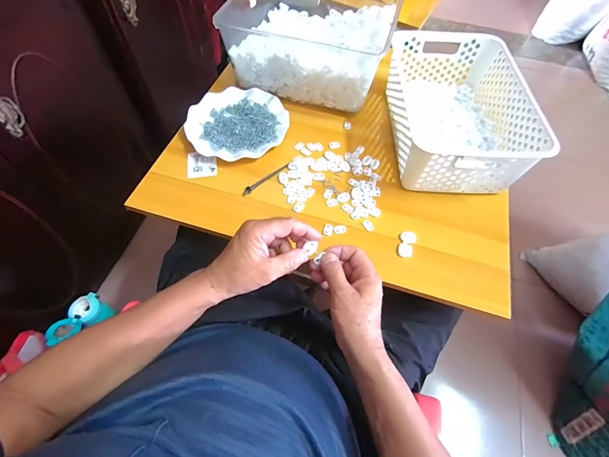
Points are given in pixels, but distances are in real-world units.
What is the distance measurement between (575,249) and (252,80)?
102.6cm

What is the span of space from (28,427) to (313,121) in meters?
0.579

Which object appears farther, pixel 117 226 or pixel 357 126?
pixel 117 226

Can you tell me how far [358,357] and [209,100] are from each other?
53.1cm

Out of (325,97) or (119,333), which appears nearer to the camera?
(119,333)

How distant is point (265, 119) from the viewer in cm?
60.7

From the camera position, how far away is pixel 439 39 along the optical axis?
0.608 meters

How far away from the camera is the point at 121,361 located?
34.9 cm

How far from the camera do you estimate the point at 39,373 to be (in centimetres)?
32.1

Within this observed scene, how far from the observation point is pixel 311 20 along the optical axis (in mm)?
734

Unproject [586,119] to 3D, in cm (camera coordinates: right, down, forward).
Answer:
(132.7, -51.5, 154.3)

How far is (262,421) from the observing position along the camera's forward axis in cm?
28.6

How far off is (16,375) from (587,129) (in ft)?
6.787

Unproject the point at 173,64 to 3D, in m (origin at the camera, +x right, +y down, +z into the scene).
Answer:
(-0.390, -0.490, 0.961)

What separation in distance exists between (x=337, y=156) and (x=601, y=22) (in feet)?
6.092

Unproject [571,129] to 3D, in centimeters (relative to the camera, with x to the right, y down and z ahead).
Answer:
(126.8, -47.1, 155.7)

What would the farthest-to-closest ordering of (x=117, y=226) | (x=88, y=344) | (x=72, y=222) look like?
(x=117, y=226), (x=72, y=222), (x=88, y=344)

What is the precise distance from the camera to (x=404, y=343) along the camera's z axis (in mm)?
496

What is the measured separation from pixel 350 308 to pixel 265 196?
0.827 feet

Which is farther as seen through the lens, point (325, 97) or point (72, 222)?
point (72, 222)

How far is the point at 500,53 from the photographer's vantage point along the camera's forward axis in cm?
59.3

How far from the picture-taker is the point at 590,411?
73.0cm

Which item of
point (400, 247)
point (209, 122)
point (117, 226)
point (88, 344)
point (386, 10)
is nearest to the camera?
point (88, 344)
